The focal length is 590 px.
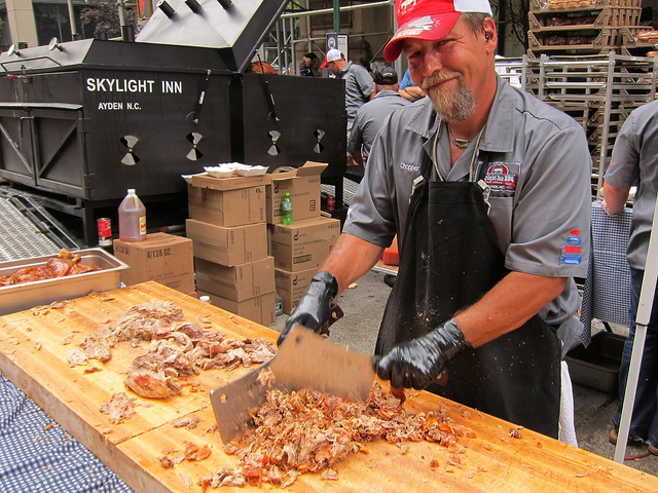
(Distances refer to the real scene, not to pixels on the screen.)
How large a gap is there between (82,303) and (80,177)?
2174mm

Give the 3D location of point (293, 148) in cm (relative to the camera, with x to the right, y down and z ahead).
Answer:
(-39, -107, 641)

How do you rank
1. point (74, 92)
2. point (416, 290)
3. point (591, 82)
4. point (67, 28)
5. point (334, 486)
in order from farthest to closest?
point (67, 28) > point (591, 82) > point (74, 92) > point (416, 290) > point (334, 486)

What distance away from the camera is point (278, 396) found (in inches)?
77.0

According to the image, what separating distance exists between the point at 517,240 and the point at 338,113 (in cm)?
497

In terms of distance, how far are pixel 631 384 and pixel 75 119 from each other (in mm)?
4344

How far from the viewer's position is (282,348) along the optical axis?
197 cm

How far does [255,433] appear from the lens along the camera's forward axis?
1852 millimetres

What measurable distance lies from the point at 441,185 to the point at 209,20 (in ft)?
15.4

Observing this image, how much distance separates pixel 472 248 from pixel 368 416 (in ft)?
2.33

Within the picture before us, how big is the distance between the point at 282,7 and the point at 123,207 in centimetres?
268

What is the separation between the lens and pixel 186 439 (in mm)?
1900

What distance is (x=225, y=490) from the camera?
164 cm

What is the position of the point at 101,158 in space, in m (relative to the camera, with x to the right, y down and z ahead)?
(-1.88, -0.73, 4.86)

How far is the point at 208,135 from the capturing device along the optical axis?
5.66m

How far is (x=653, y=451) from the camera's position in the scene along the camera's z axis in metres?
3.77

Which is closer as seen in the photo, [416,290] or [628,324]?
[416,290]

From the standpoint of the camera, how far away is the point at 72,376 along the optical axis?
230 centimetres

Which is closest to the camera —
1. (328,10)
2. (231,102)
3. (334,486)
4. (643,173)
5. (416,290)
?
(334,486)

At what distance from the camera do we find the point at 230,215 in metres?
5.39

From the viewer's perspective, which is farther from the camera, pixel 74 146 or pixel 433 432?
pixel 74 146

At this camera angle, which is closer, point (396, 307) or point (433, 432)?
point (433, 432)

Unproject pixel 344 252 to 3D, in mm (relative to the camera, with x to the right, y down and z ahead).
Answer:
(68, 24, 2500)
